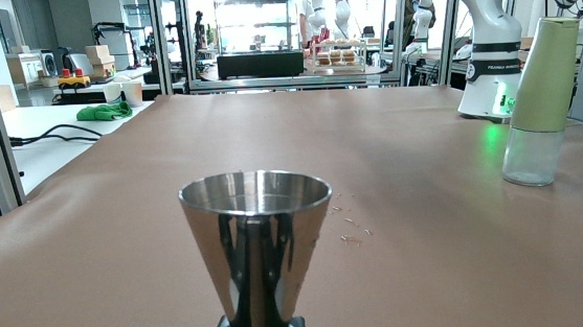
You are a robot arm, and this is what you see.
### Sanity check: how long is the bottle @ (547, 80) really?
A) 23.2cm B) 14.5cm
A

### What is the distance between the camera and the metal jigger?
A) 21.3cm B) 10.4cm C) 2.5cm D) 5.1cm
B

### Which one is more distant from the lens: the green cloth or the bottle @ (547, 80)?
A) the green cloth B) the bottle
A

